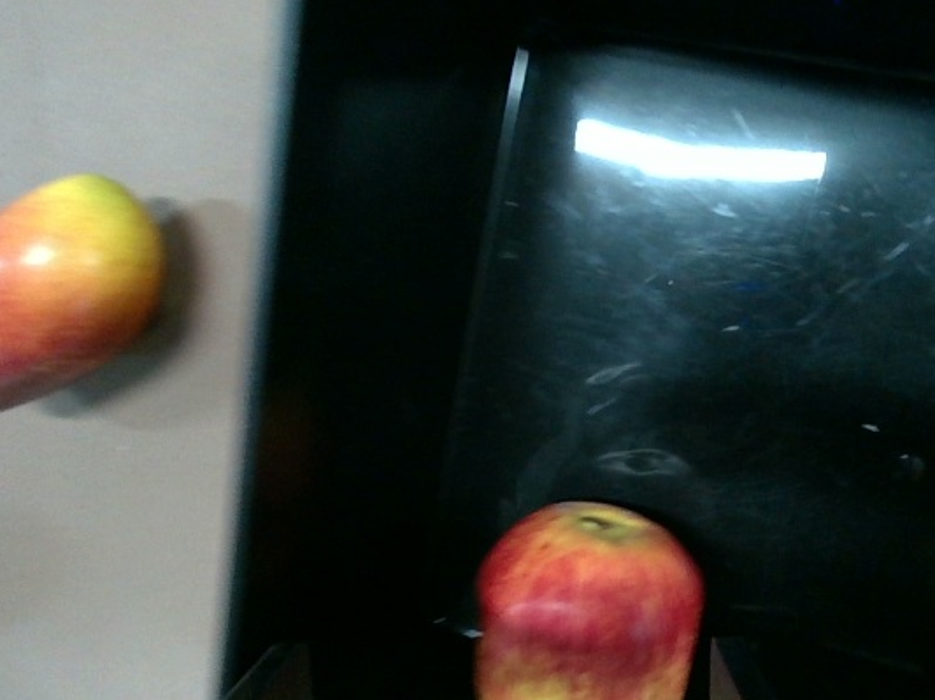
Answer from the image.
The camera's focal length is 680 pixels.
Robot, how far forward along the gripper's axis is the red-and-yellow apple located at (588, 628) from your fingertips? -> I'd say 0.7 inches.
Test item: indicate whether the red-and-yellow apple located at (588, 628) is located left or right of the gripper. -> The answer is right.
